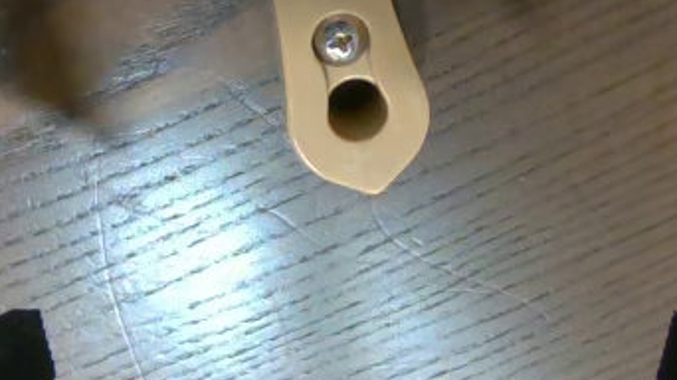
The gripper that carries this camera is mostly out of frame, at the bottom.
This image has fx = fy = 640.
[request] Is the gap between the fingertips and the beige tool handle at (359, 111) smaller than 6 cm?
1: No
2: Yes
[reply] 2
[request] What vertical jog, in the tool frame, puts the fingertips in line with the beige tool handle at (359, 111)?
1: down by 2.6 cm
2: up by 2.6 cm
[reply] 2
